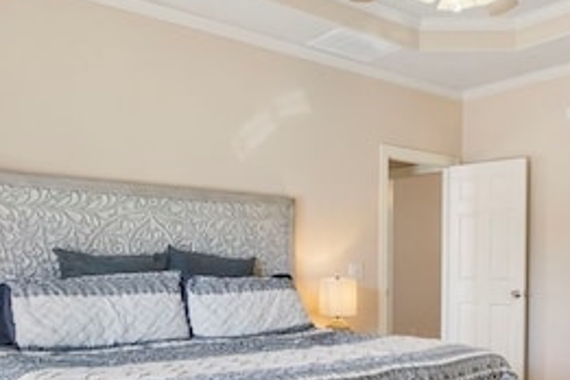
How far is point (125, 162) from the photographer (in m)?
4.18

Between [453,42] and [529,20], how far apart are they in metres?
0.57

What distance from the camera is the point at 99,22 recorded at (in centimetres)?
420

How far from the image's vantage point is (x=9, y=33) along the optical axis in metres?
3.94

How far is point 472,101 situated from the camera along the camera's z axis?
5.81m

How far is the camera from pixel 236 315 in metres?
3.59

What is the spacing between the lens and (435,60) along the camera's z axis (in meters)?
5.02

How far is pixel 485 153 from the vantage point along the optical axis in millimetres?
5591

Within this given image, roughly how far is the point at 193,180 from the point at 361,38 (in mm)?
1509

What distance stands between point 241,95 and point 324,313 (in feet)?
5.27

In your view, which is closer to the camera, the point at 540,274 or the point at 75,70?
the point at 75,70

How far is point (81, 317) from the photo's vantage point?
10.7 ft

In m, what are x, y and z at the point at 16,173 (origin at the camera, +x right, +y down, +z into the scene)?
(-1.40, -0.06, 3.83)

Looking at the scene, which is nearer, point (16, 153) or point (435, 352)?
point (435, 352)

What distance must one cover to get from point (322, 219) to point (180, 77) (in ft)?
4.55

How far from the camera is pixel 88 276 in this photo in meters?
3.65

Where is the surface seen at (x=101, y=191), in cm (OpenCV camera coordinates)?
(-102, 3, 402)

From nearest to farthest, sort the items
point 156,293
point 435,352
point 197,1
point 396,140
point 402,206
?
point 435,352 → point 156,293 → point 197,1 → point 396,140 → point 402,206

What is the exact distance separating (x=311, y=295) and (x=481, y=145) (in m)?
2.15

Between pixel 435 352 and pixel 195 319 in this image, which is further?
pixel 195 319

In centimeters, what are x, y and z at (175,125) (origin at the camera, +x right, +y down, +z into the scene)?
(-66, -39, 438)

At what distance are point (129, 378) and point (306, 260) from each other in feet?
8.38

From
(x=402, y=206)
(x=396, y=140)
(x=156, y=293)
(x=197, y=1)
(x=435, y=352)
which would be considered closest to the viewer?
(x=435, y=352)
